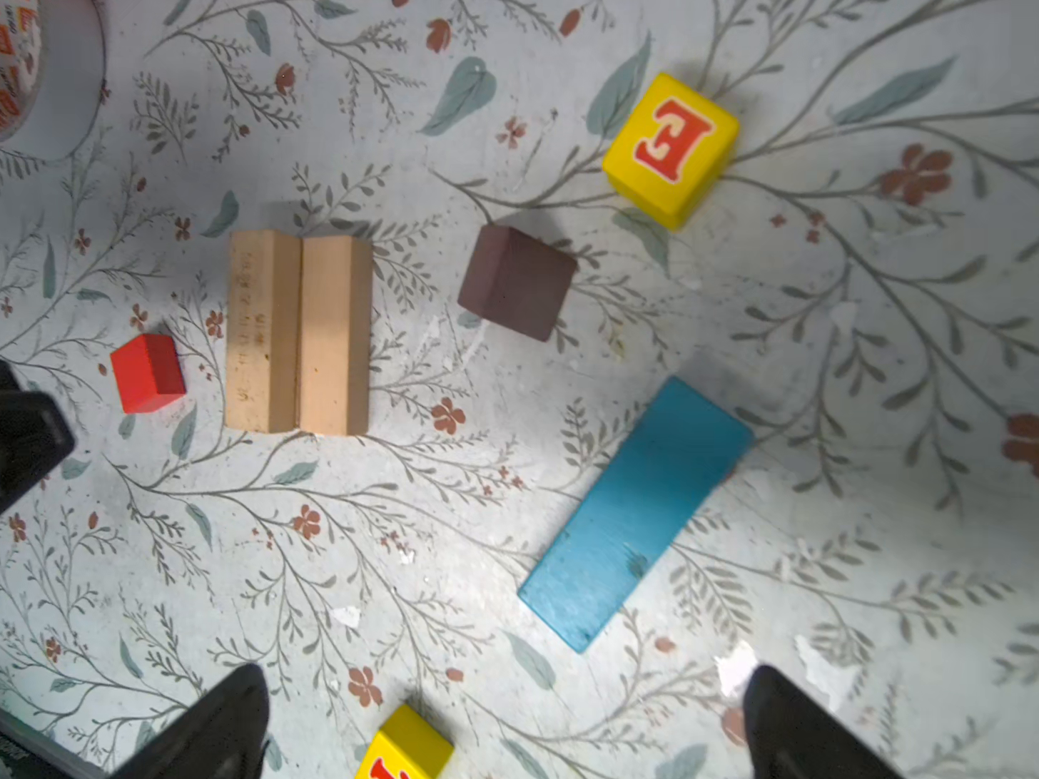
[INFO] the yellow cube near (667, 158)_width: 3.1 cm
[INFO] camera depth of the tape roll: 23.7 cm
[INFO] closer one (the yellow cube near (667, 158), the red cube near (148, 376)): The yellow cube
